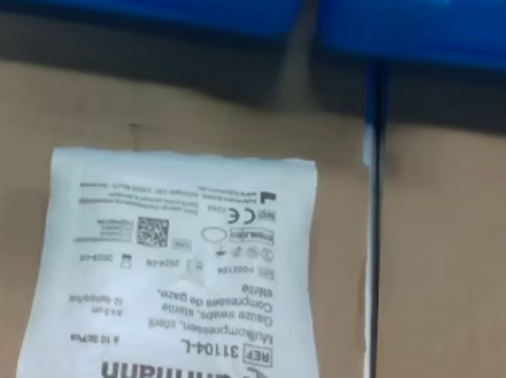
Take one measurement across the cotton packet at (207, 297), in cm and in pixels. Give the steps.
Actual size ≈ 7.0 cm
Opposite edges: (34, 297), (310, 297)
Size in pixels = 310 − 34 = 276 px
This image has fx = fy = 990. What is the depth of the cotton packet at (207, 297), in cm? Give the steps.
Depth = focal length × actual size / size in pixels = 990 × 7.0 / 276 = 25.1 cm
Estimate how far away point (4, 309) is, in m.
0.275
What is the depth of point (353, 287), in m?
0.282
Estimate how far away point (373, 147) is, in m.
0.310
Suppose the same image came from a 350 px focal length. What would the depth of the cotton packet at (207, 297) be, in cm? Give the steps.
Depth = focal length × actual size / size in pixels = 350 × 7.0 / 276 = 8.9 cm
